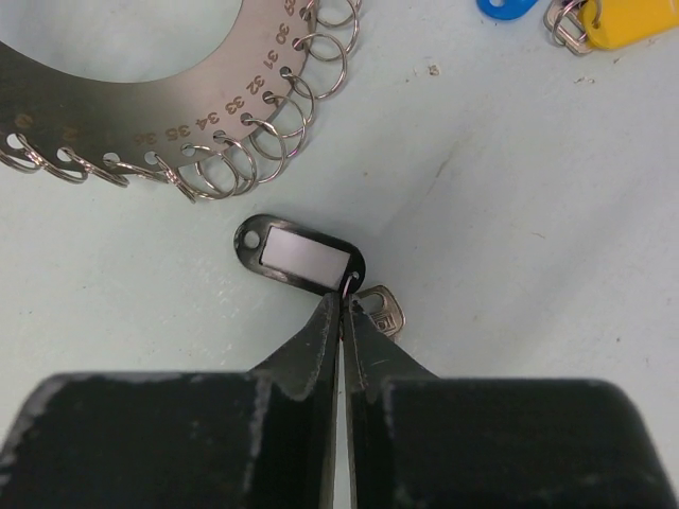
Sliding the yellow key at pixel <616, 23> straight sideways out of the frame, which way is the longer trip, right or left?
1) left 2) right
1) left
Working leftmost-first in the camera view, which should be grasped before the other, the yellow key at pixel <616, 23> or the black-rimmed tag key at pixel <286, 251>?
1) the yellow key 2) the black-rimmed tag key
2) the black-rimmed tag key
